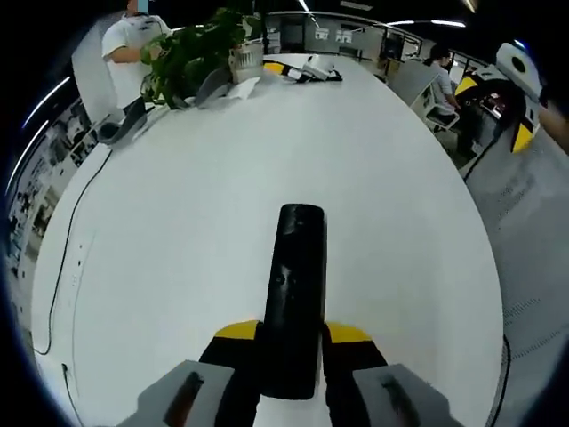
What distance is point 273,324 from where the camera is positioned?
0.331ft

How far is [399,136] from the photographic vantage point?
0.251 metres

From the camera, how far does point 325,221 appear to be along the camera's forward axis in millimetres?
165

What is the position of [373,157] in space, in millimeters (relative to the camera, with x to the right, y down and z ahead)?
(102, -95, 215)

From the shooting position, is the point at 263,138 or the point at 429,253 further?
the point at 263,138

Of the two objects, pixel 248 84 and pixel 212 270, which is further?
pixel 248 84

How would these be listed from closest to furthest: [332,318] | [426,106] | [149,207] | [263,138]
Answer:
1. [332,318]
2. [149,207]
3. [263,138]
4. [426,106]

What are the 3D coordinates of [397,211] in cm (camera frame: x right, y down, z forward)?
(10.5, -2.0, 17.2)

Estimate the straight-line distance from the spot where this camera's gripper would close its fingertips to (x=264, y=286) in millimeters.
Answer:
26

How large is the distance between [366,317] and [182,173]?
0.847ft

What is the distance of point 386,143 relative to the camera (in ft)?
0.772

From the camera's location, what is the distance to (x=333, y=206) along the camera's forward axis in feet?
0.571

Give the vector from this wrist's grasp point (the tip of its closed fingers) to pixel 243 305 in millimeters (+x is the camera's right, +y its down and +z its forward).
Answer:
(-36, 6, 5)

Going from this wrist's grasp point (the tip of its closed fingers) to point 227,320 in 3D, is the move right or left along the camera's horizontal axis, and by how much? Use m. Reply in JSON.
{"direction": "left", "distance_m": 0.048}

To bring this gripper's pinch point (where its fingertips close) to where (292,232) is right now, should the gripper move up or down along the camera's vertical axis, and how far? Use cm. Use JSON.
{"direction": "up", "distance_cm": 4.9}

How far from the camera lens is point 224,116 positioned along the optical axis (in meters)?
0.288

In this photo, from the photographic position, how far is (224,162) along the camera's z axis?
0.694 feet

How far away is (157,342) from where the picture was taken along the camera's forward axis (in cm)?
10.7

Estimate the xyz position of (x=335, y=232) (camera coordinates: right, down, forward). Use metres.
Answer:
(0.035, 0.002, 0.160)

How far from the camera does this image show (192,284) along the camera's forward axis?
13.7 centimetres

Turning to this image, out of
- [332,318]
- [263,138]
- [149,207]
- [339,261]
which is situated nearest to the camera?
[332,318]

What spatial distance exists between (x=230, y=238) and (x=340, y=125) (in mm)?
235

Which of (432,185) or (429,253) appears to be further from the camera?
(432,185)

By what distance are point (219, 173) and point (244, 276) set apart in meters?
0.130

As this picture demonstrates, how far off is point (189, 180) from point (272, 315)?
187mm

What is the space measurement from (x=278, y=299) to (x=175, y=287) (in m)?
0.097

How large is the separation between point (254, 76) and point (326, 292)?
55.3 cm
